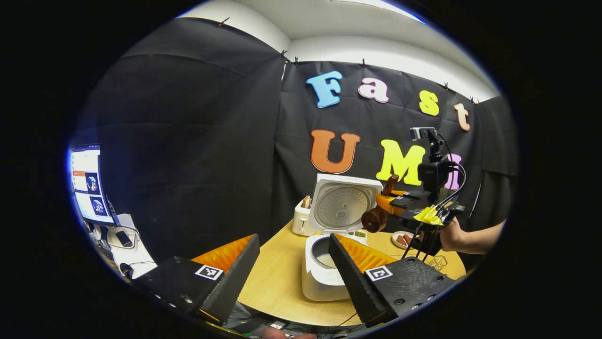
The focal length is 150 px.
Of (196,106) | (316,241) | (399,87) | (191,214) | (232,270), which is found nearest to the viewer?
(232,270)

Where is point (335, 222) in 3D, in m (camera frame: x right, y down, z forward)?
(0.121, 0.204, 0.492)

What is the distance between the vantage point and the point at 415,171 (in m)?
0.775

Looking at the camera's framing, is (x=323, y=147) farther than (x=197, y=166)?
Yes

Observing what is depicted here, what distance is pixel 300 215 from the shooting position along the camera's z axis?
0.666 metres

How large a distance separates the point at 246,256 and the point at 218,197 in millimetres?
719

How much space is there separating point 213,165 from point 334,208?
60.1 cm

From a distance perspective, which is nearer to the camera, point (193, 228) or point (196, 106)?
point (196, 106)

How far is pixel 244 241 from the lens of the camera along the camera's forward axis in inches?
4.74

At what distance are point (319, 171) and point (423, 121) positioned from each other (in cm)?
84.9

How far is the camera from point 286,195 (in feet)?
3.388

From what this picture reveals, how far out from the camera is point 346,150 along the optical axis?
0.912 meters

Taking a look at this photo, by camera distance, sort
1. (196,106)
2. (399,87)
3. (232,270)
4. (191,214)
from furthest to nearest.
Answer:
(399,87), (191,214), (196,106), (232,270)

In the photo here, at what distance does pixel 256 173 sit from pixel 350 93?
0.875m

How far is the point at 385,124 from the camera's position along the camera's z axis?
2.704 ft

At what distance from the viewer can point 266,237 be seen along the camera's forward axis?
1.047 m

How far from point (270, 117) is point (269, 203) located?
670 mm

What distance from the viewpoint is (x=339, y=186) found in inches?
16.98

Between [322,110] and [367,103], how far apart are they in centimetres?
31.6

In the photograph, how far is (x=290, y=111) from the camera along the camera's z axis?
3.144ft

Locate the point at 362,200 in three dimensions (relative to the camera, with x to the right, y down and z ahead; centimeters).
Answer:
(20.1, 10.7, 45.3)

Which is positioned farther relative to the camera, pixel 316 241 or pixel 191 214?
pixel 191 214

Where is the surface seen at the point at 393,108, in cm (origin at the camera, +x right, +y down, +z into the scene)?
(62.6, -48.1, 78.9)
